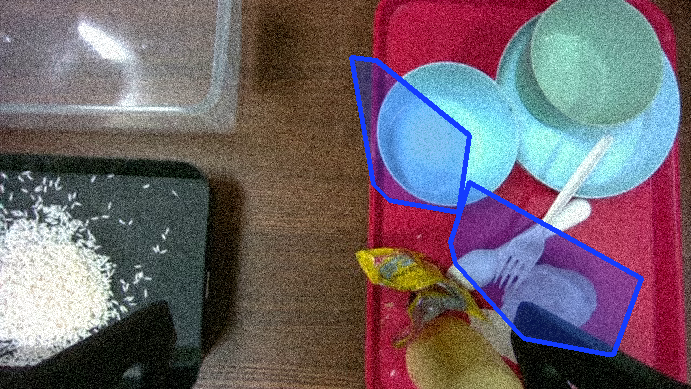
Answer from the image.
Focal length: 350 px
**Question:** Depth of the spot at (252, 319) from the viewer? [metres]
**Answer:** 0.312 m

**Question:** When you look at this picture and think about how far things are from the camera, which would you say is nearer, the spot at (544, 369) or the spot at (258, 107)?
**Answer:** The spot at (544, 369)

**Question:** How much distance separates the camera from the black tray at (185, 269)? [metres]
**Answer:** 0.307 m

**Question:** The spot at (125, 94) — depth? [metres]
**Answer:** 0.315 m

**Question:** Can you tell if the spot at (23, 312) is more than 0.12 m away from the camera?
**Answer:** Yes

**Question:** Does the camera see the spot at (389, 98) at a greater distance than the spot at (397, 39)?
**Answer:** No

